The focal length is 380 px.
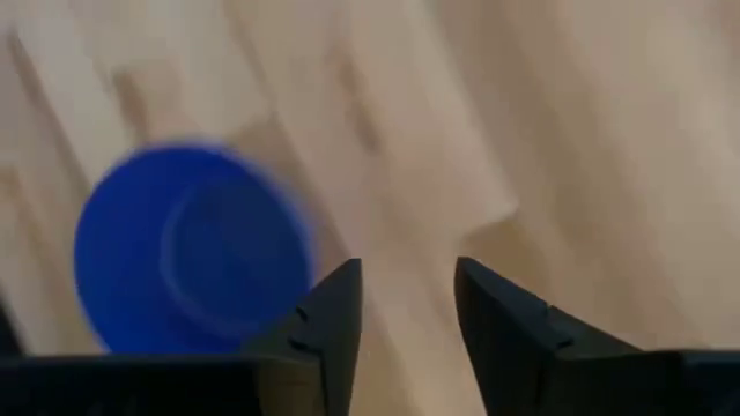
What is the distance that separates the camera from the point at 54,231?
0.23 meters

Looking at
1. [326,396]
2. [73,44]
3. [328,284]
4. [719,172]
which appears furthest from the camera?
[73,44]

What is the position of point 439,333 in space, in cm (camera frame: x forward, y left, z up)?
(20.0, -3.2, -6.5)

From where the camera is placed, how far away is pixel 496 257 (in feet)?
0.63

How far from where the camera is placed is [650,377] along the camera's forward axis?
4.0 centimetres

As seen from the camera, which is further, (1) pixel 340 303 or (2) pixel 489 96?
(2) pixel 489 96

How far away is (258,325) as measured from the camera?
0.702 ft

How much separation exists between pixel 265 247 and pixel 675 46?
0.22 m

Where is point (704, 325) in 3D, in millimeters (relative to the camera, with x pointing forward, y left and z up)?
(180, -156, -55)

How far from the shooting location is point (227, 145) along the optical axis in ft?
0.69

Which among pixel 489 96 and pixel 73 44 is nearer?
pixel 489 96

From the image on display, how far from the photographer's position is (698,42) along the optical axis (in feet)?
0.56

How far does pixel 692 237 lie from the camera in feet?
0.58

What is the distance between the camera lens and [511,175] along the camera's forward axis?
188 mm

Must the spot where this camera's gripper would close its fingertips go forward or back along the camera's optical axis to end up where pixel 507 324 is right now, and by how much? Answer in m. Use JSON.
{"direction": "back", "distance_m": 0.038}

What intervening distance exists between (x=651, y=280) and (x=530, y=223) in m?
0.06

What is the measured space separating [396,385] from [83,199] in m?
0.21

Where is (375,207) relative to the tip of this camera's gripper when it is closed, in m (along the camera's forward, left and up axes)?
(0.091, 0.012, 0.020)

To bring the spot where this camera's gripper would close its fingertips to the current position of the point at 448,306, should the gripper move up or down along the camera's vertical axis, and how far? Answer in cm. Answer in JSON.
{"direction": "down", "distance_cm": 3.2}

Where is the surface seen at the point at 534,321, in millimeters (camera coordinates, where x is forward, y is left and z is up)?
(68, -28, -20)

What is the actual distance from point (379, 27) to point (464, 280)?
0.491 ft

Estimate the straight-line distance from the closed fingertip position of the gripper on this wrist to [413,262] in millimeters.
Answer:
91

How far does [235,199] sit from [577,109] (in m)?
0.18

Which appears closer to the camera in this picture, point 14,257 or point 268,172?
point 268,172

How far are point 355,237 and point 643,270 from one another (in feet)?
0.47

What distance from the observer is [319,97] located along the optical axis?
20.0 centimetres

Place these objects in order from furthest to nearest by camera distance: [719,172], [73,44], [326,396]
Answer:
[73,44] → [719,172] → [326,396]
